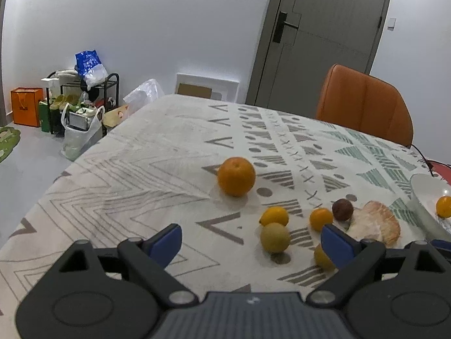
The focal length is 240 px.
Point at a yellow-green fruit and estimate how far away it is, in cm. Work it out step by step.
Pixel: (275, 237)
Opposite edges: (260, 237), (290, 237)
Size in the image = 290 - 260 = 30 px
Real size ≈ 2.6 cm
Distance from the camera = focal length · real size / size in the image = 240 · 2.6 / 30 = 20.8 cm
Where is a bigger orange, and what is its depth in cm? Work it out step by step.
Pixel: (236, 174)
Opposite edges: (222, 190), (250, 162)
Size in the image = √((250 - 222)² + (190 - 162)²) = 40 px
Real size ≈ 4.2 cm
Distance from the camera = focal length · real size / size in the image = 240 · 4.2 / 40 = 25.2 cm
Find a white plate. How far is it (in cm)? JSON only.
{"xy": [428, 189], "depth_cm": 34.7}
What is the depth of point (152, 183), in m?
0.243
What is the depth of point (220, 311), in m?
0.053
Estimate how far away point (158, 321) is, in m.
0.048
